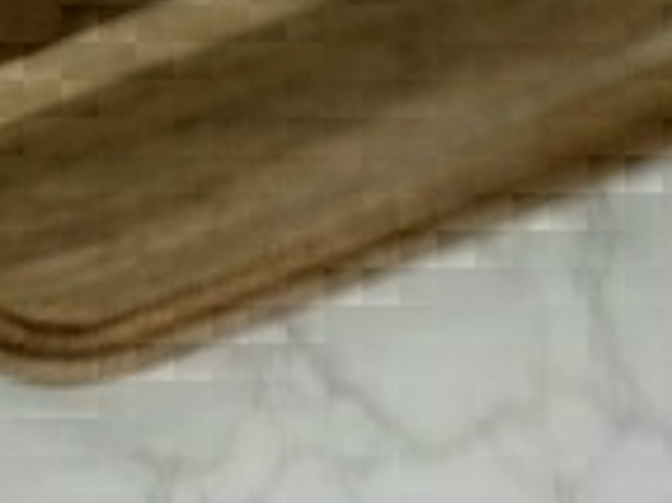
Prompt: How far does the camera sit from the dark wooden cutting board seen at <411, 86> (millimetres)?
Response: 387 mm

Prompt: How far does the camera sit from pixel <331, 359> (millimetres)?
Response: 401 mm

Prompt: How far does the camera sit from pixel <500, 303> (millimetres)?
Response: 405 mm

